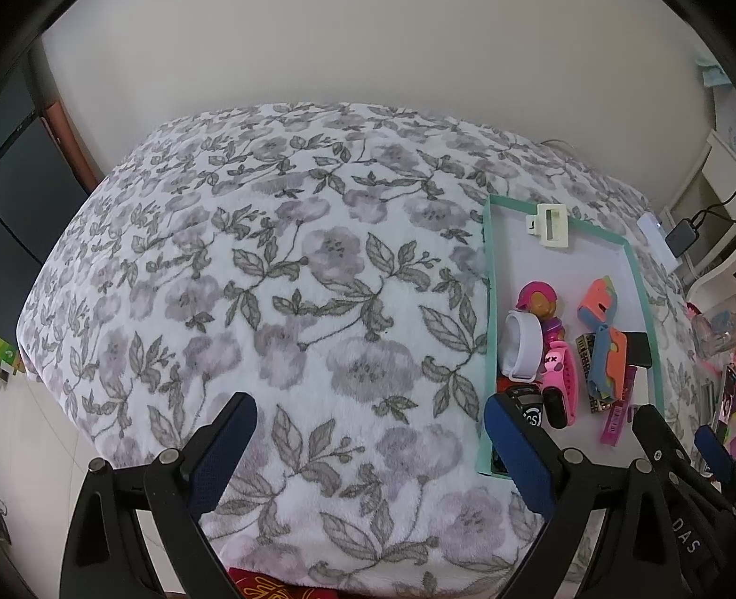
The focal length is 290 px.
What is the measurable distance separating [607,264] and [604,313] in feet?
0.408

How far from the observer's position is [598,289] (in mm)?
243

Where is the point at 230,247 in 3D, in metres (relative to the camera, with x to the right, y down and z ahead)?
(-0.160, -0.062, 0.308)

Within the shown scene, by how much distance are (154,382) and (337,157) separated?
373 millimetres

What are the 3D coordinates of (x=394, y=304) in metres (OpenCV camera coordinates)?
(0.025, 0.005, 0.268)

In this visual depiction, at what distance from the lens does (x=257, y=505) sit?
178 mm

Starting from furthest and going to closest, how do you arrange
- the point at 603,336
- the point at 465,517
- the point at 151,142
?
the point at 151,142 > the point at 603,336 > the point at 465,517

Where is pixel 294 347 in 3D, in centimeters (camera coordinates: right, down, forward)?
(-6.5, 4.2, 24.8)

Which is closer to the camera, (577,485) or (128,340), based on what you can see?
(577,485)

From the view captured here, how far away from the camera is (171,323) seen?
0.260m

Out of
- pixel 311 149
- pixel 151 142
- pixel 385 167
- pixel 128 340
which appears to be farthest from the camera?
pixel 151 142

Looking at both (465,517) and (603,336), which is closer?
(465,517)

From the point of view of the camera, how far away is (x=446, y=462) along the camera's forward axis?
0.198 m

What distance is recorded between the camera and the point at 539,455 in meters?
0.066

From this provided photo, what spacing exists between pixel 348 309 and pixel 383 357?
0.182 feet

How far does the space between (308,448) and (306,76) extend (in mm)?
654

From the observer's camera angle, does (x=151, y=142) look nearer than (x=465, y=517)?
No

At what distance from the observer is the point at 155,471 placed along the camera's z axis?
0.178 ft

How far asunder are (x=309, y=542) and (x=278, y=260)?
0.269m

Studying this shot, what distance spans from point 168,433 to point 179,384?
0.050 m

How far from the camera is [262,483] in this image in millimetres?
188

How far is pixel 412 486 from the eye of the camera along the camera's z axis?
0.189 m

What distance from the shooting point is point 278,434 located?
20.9 centimetres
